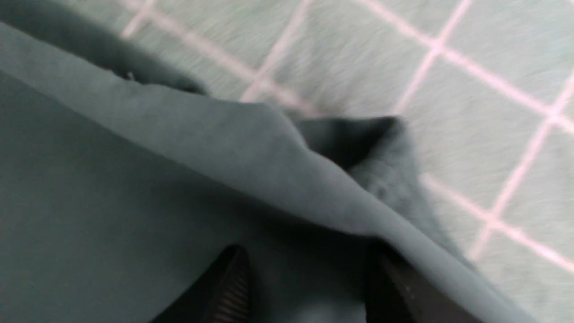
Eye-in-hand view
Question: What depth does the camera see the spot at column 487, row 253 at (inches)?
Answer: roughly 4.9 in

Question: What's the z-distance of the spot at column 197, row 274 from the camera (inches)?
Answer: roughly 4.5 in

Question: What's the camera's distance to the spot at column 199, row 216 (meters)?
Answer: roughly 0.117 m

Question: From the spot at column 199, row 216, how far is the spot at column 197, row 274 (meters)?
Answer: roughly 0.016 m

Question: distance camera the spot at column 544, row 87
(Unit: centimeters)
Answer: roughly 13.0 cm

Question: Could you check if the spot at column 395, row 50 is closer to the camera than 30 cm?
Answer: yes

